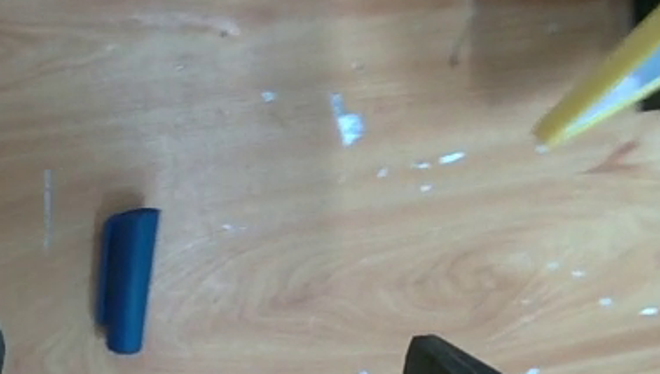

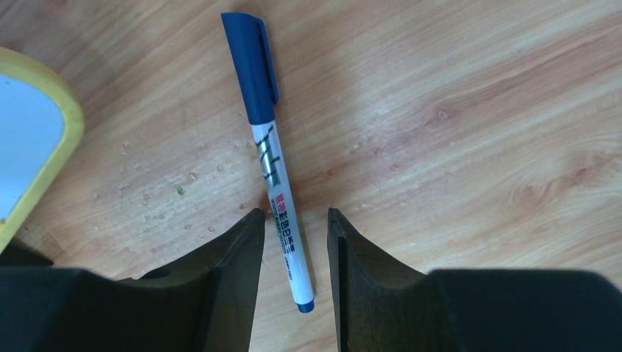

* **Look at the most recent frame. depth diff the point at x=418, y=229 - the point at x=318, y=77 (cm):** 2.4
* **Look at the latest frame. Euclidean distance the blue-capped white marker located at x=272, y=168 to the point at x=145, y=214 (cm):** 7.1
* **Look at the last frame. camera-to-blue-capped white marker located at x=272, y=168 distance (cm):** 13.2
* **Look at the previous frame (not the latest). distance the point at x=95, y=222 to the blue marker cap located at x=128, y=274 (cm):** 1.7
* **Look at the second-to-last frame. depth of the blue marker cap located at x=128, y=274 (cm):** 20.2
